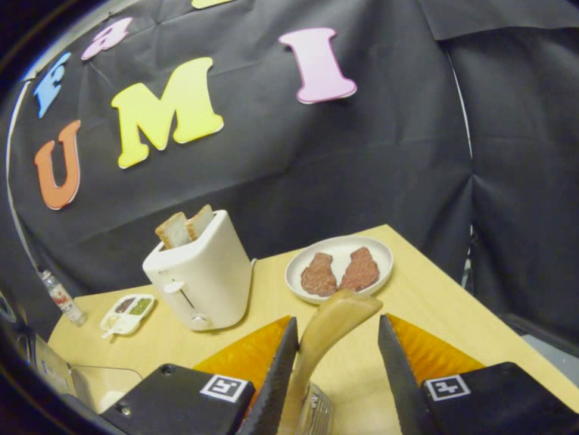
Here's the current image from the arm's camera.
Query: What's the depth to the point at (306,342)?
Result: 12 cm
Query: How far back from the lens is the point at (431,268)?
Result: 35 cm
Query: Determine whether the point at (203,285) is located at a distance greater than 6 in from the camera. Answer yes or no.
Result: Yes
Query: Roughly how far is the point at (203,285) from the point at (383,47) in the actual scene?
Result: 83 cm
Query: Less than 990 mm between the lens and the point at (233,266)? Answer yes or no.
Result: Yes
